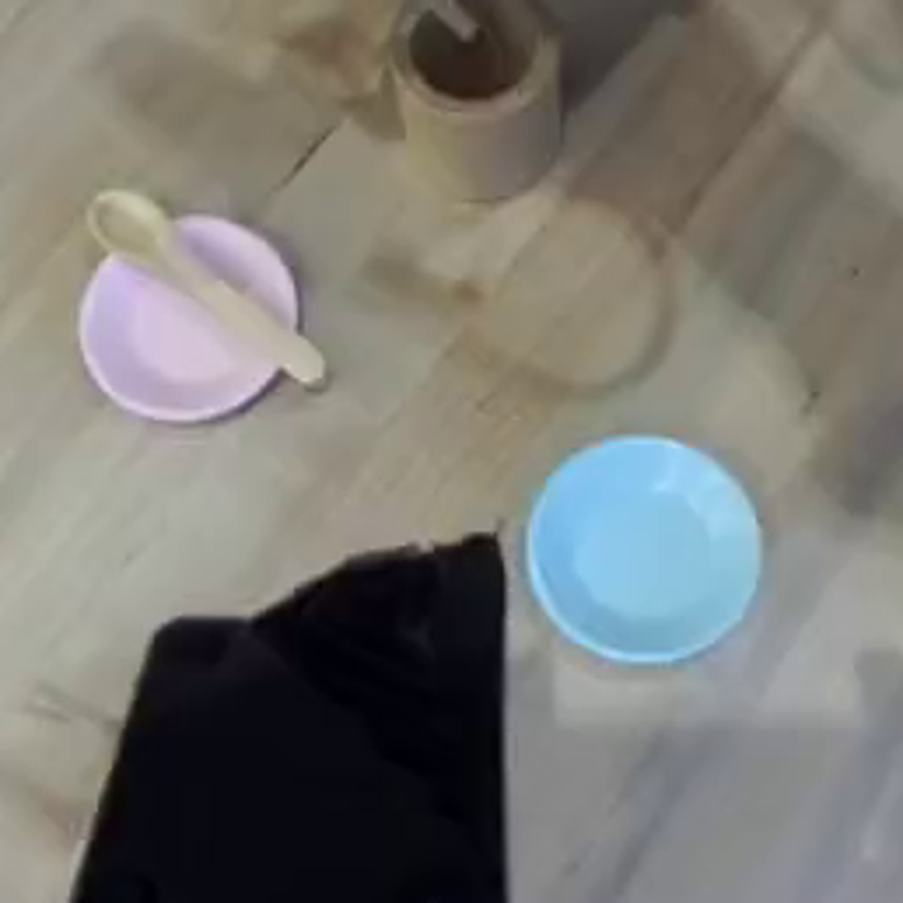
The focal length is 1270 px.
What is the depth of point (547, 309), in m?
0.47
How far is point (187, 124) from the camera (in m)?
0.49
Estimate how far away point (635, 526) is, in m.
0.44
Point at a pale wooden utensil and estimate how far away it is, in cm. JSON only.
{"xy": [211, 281], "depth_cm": 45.9}
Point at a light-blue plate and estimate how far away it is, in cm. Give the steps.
Position in the image: (645, 544)
Edges: (526, 549), (761, 549)
Size in the image = 761 - 526 = 235 px
Physical size ≈ 7.9 cm
Distance = focal length * physical size / size in the image = 1270 * 7.9 / 235 = 42.7 cm
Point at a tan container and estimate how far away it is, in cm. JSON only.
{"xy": [481, 85], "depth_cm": 47.2}
